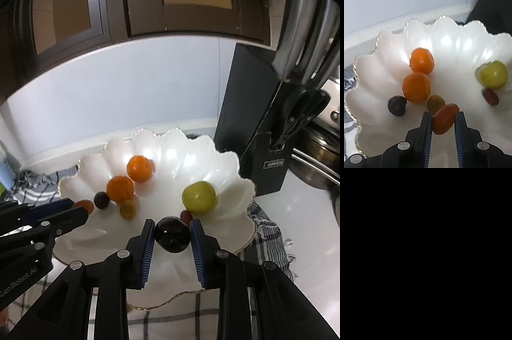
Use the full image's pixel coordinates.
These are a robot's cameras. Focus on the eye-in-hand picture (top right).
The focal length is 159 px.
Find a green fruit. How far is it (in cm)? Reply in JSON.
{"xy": [492, 73], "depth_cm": 23.5}
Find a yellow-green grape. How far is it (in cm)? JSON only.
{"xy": [435, 102], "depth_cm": 21.2}
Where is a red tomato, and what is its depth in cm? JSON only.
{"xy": [445, 118], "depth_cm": 11.6}
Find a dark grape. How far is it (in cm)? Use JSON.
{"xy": [396, 105], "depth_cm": 20.6}
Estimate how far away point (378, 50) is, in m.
0.23
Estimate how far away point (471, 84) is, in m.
0.27
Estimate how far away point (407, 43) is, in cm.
26.7
